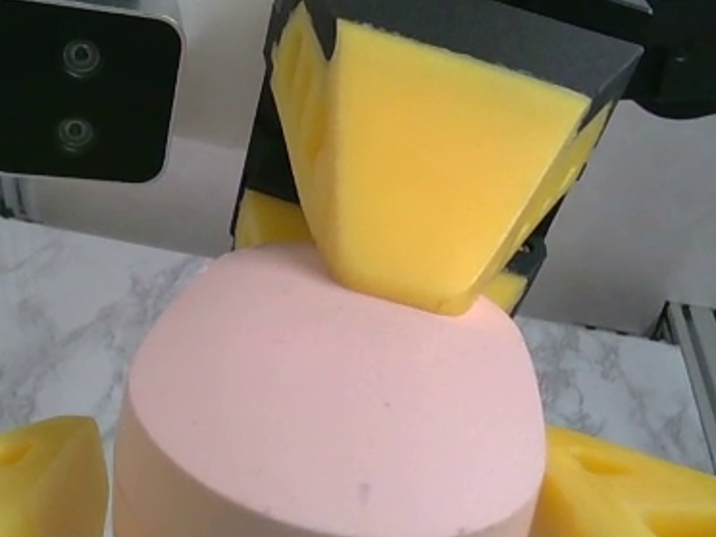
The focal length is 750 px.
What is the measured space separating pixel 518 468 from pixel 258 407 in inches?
0.90

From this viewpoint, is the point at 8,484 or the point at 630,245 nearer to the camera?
the point at 8,484

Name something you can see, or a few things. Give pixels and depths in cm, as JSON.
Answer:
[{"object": "case", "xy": [328, 441], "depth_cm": 6.1}]

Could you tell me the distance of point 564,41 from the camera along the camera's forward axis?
11.6cm

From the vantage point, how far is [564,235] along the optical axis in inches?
29.73

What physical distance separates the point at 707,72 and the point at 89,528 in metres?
0.204

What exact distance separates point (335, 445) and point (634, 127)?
0.683 m

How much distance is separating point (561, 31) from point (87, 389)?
551 mm

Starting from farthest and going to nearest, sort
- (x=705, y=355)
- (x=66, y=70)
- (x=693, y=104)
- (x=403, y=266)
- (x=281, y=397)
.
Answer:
1. (x=705, y=355)
2. (x=693, y=104)
3. (x=66, y=70)
4. (x=403, y=266)
5. (x=281, y=397)

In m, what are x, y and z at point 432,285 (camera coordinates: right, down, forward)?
(0.008, 0.002, 0.086)

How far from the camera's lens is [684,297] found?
77.1cm

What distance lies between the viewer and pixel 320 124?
95 mm

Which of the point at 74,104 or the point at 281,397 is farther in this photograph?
the point at 74,104

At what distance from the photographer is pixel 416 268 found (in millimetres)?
86

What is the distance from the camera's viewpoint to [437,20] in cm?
10.7

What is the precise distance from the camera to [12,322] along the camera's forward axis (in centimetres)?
65.0

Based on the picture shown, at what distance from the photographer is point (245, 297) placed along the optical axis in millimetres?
77

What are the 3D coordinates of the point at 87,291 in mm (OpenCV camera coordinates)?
(-258, 22, 698)
